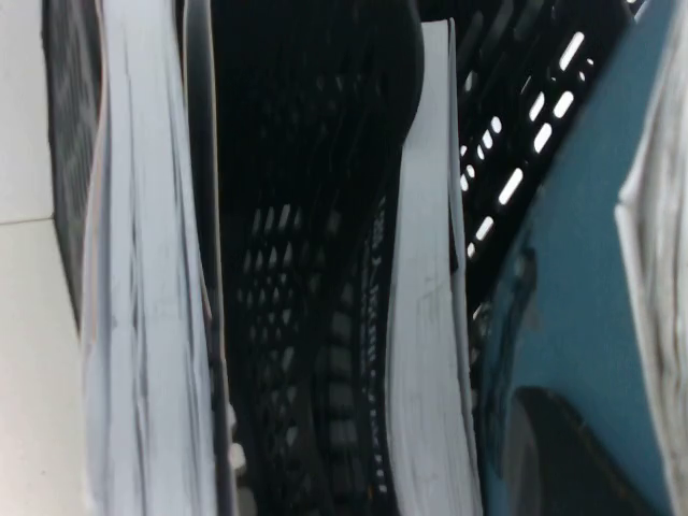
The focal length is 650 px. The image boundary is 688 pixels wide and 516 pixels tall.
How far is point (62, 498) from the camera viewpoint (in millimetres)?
362

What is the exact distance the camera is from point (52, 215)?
1.333 ft

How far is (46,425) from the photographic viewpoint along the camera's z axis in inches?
14.66

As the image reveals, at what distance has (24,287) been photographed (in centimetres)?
39.5

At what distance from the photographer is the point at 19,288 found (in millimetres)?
393
